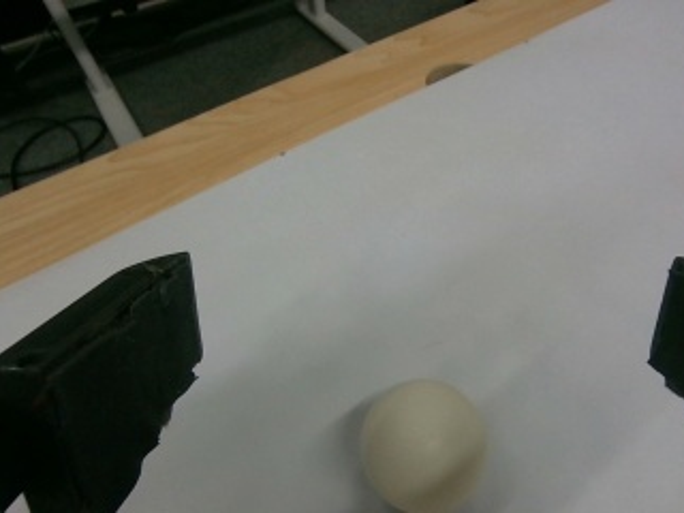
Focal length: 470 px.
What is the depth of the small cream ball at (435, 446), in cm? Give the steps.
Real span ≈ 3.7 cm
Endpoints: (360, 446), (486, 446)
Span in the image = 486 − 360 = 126 px
Distance from the camera = focal length × real span ÷ span in the image = 470 × 3.7 ÷ 126 = 13.8 cm
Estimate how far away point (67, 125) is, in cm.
133.4
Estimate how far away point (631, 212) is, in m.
0.230
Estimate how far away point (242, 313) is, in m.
0.200
